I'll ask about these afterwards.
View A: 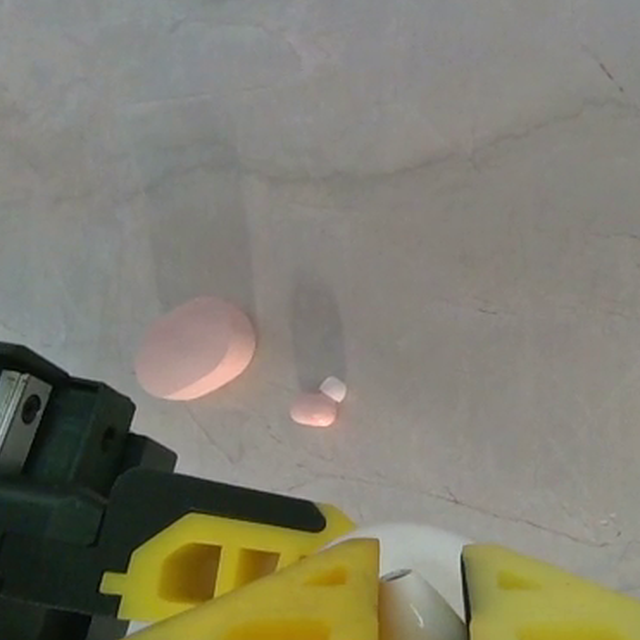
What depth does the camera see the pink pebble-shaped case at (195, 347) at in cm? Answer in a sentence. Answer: Looking through the camera, the pink pebble-shaped case at (195, 347) is about 31.6 centimetres away.
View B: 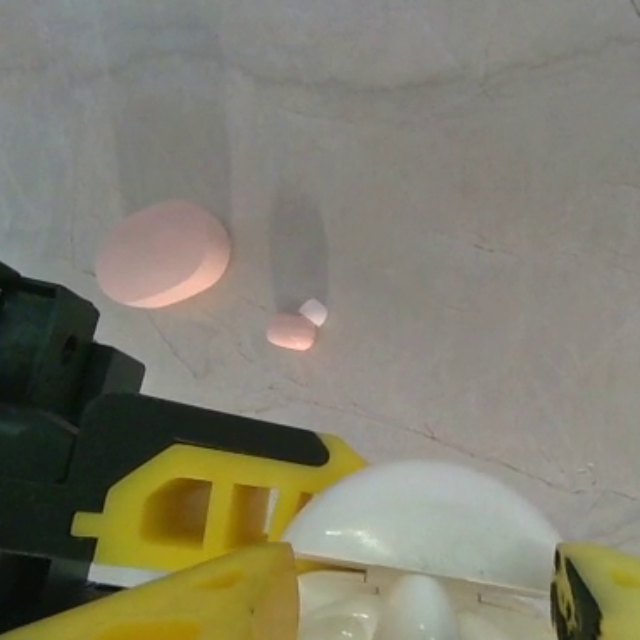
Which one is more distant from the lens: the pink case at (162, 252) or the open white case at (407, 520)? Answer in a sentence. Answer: Given the pink case at (162, 252) and the open white case at (407, 520), the farther one from the lens is the pink case.
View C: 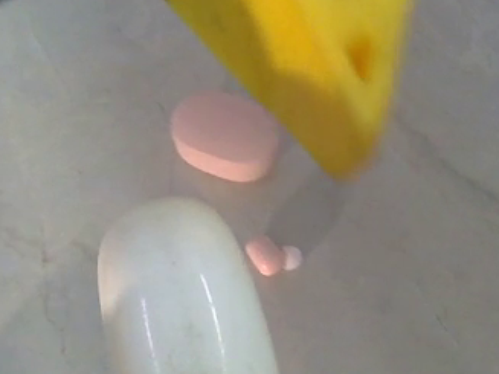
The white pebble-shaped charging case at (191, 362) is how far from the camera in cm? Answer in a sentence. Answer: Relative to the camera, the white pebble-shaped charging case at (191, 362) sits at a depth of 6.6 centimetres.
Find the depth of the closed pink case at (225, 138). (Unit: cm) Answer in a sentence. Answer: The camera depth at the closed pink case at (225, 138) is 31.1 centimetres.
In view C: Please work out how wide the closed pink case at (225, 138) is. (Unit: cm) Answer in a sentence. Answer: The breadth of the closed pink case at (225, 138) is about 5.9 centimetres.
